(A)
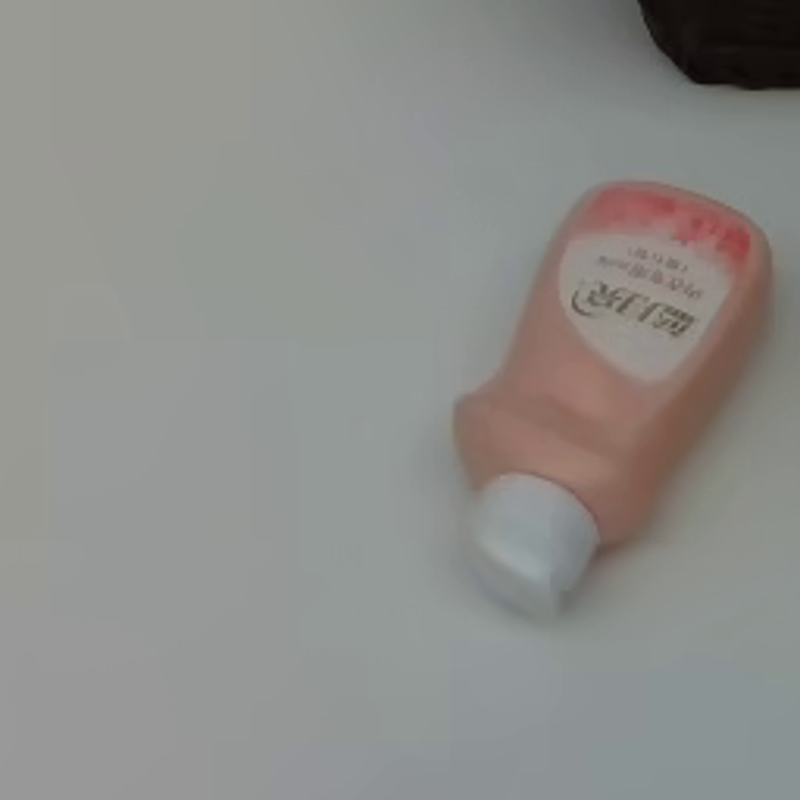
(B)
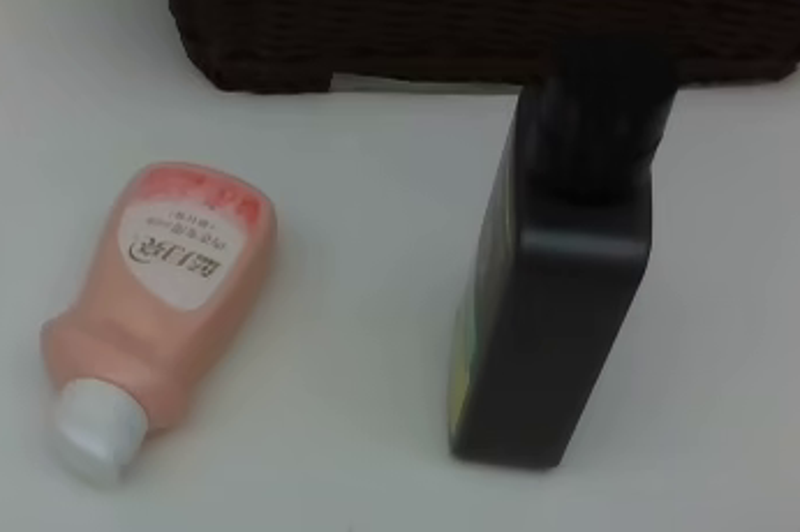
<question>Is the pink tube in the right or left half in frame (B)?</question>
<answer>left</answer>
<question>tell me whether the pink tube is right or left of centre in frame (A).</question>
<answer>right</answer>
